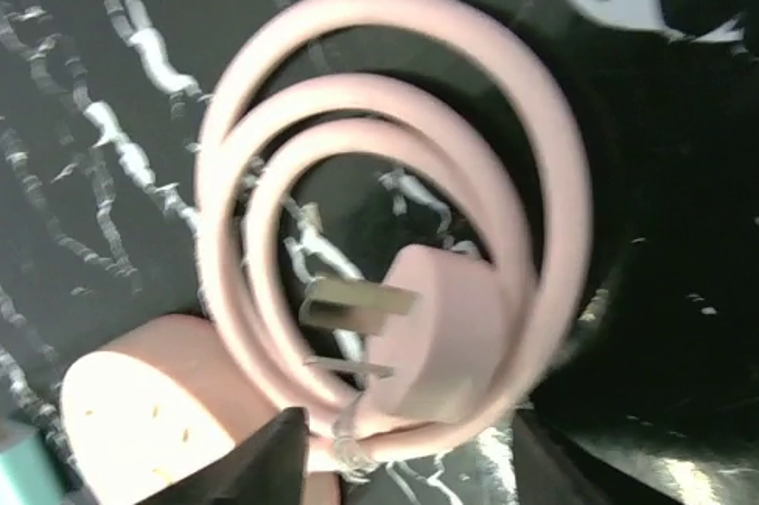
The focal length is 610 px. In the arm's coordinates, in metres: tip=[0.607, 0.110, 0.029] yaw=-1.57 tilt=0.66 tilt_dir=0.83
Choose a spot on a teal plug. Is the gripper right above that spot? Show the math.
Teal plug: at (2, 456)
Going straight down, the gripper lands at: (407, 424)
Gap right in the image: about -0.225 m
Gap up in the image: about -0.088 m
Image right, in the arm's axes = (cos(yaw), sin(yaw)) = (cos(-1.57), sin(-1.57)) = (0.001, -1.000)
Image up, in the arm's axes = (-sin(yaw), cos(yaw)) = (1.000, 0.001)
Move = gap right * image right + gap up * image up = -0.225 * (0.001, -1.000) + (-0.088) * (1.000, 0.001) = (-0.088, 0.225) m
Goal = tip + move = (0.607, 0.110) + (-0.088, 0.225) = (0.519, 0.335) m
Length of the move = sqrt((-0.088)^2 + 0.225^2) = 0.242 m
Lined up (within 0.02 m)? 0.242 >= 0.02, so no
